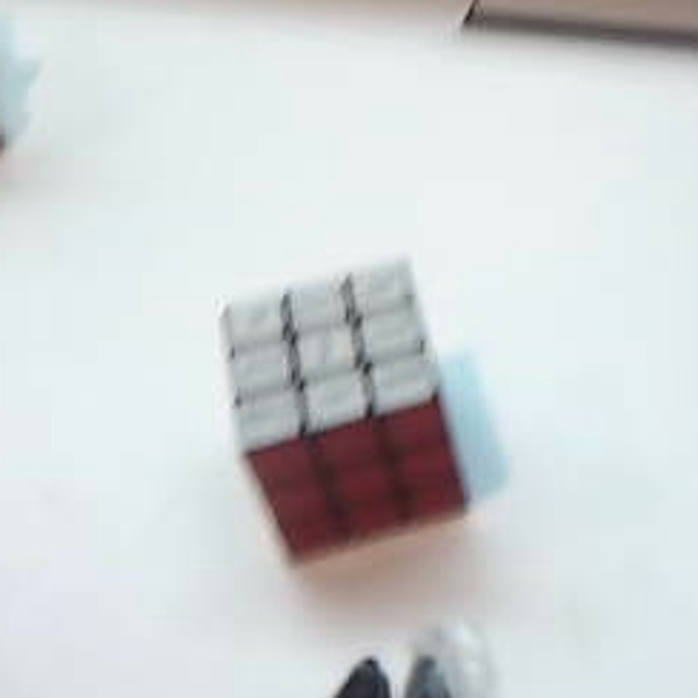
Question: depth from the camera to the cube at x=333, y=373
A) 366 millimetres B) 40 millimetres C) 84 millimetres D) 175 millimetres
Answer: A)

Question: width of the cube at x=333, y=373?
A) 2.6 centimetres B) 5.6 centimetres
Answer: B)

